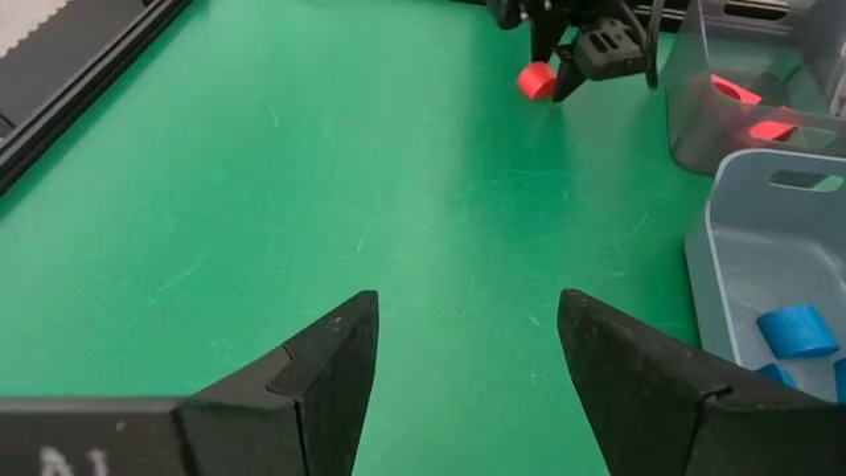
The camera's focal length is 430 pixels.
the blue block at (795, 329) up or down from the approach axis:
down
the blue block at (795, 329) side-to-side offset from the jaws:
right 23.8 cm
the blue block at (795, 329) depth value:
28.6 cm
